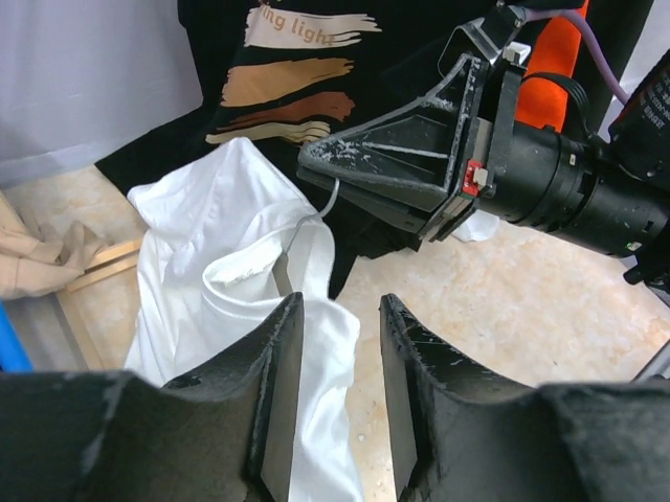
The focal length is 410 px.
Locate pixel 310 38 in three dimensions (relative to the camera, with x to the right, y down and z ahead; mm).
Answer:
(-28, -201, 383)

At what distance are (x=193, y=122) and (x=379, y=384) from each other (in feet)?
1.420

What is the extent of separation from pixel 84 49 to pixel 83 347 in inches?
15.33

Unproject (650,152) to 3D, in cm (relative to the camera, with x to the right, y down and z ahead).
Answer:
(15.3, -4.9, 20.0)

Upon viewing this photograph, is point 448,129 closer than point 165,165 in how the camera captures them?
Yes

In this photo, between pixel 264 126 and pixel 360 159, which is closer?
pixel 360 159

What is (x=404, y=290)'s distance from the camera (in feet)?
2.015

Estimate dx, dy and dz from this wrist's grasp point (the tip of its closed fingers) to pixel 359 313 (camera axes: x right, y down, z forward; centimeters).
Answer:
(2.6, 6.7, 42.7)

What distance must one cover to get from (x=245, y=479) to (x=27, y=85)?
2.164ft

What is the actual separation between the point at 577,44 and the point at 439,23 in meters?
0.124

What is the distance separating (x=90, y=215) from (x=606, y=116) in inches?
26.28

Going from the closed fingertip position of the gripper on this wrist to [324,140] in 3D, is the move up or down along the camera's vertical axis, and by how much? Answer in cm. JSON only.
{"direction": "up", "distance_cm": 7.9}

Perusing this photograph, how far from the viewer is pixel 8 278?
373 millimetres

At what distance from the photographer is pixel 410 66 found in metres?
0.346

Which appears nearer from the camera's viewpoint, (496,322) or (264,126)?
(264,126)

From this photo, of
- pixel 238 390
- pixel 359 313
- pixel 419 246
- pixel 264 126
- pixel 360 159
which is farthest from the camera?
pixel 419 246

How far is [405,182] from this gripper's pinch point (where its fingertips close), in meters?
0.087

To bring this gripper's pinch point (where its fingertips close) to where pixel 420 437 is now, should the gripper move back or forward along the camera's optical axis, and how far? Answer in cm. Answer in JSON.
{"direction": "back", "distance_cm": 7.6}

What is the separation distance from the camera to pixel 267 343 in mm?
98

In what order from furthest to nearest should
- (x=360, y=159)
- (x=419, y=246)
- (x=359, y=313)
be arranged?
(x=419, y=246)
(x=359, y=313)
(x=360, y=159)

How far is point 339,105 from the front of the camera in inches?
16.32

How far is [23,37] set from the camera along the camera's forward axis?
0.490 meters

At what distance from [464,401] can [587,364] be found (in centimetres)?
68.5

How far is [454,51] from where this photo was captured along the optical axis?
287 mm

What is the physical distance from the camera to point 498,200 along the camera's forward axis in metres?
0.233

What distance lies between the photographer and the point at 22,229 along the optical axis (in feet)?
1.260

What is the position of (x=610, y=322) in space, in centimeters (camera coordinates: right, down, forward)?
(44.3, 11.6, 66.3)
